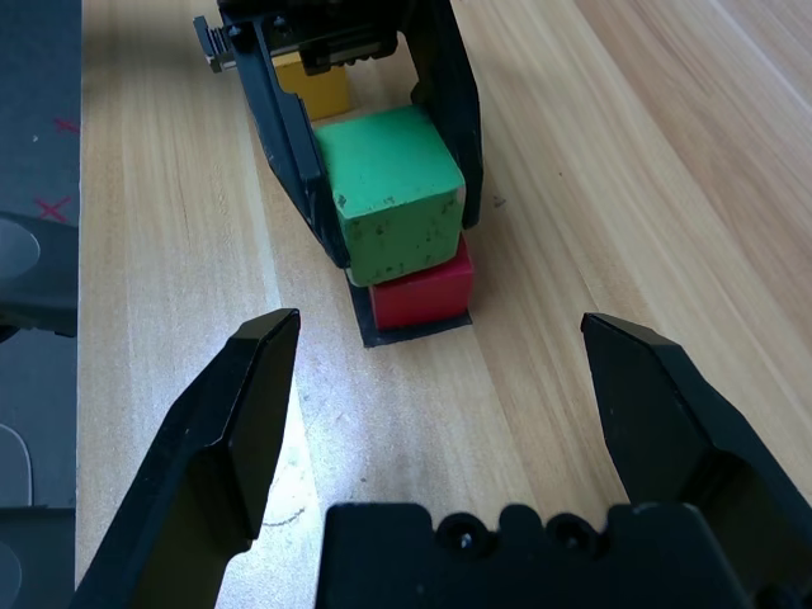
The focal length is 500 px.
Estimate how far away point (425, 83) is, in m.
0.18
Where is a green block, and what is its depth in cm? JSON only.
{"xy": [387, 190], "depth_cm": 16.2}
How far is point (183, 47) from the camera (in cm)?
30.8
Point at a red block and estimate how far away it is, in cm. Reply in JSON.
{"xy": [426, 288], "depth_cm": 20.2}
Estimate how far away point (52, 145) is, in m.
1.35
